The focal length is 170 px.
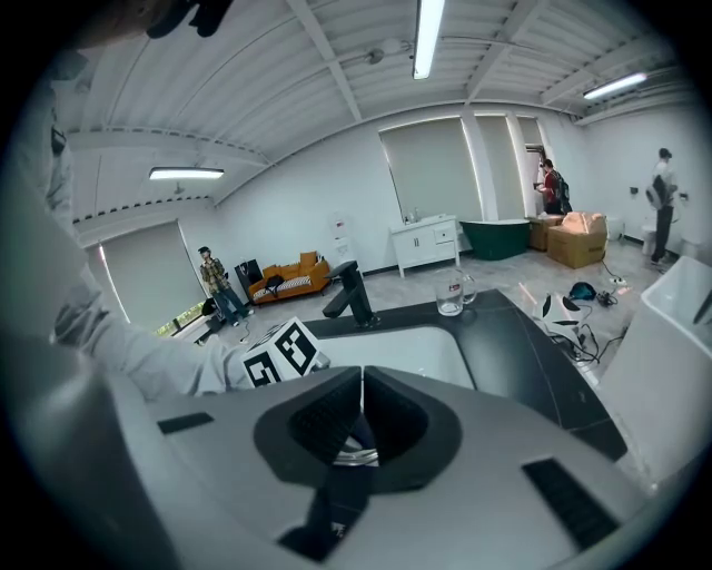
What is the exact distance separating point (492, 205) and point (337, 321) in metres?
3.332

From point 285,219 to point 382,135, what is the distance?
2317 millimetres

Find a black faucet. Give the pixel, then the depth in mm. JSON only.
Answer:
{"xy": [349, 293], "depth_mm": 386}

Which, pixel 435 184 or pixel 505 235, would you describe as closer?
pixel 505 235

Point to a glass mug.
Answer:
[454,293]

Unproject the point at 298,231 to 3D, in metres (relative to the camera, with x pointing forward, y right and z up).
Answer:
(3.014, -1.230, 1.039)

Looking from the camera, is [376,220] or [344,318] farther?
[376,220]

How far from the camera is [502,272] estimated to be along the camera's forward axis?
187.9 cm

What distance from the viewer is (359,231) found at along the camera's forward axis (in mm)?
2866

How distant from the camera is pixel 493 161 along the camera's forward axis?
81.75 inches

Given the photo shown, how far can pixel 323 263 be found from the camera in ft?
10.154

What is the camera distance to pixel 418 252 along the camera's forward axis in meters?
2.473

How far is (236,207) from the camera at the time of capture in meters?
2.998

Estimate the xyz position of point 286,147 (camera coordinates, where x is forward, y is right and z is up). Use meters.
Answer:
(2.327, -1.354, 2.441)

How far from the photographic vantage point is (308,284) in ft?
9.170

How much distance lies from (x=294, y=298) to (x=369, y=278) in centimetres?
148.6

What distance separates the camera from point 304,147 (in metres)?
2.379

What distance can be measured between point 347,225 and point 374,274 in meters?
1.015
